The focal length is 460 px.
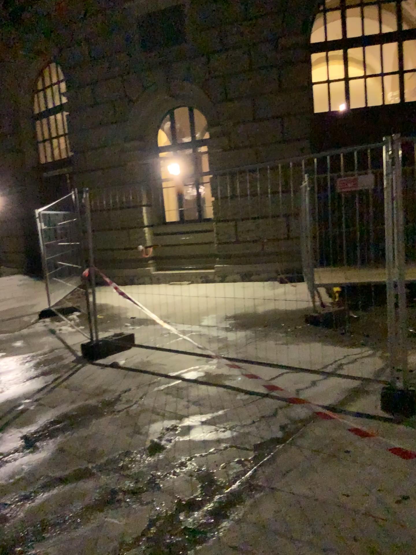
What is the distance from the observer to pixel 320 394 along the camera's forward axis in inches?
143

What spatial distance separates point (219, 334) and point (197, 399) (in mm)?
772

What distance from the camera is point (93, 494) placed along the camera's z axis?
8.43 ft

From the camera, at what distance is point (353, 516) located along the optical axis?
2.23 meters

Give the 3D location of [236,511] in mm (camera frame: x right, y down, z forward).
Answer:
(147, 1215, 2336)

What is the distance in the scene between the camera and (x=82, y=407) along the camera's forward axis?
3.83m

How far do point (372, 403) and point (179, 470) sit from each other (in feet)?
4.79

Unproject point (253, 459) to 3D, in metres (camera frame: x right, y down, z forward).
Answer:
(0.28, 1.14, 2.81)

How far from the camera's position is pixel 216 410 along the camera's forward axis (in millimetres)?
3594

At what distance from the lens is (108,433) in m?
3.31

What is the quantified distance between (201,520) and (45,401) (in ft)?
7.31

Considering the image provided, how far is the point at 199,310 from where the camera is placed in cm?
453

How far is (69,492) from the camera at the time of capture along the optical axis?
8.56 feet

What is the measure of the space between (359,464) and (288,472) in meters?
0.41

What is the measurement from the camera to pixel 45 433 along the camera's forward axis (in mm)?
3385

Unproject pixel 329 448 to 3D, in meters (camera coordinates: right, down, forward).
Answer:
(0.75, 1.09, 2.84)
